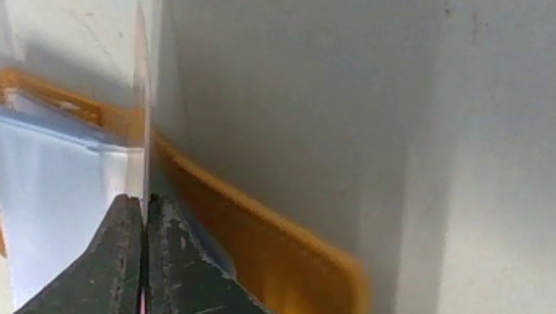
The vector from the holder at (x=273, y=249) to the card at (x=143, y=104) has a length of 4.8 centimeters.
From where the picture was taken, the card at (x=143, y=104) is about 17.2 centimeters away.
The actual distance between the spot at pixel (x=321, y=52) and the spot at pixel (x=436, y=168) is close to 3.1 centimeters.
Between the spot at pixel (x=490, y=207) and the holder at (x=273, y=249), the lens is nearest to the spot at pixel (x=490, y=207).
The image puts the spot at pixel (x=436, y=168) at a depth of 13.2 centimeters.
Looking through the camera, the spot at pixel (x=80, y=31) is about 18.9 centimeters away.
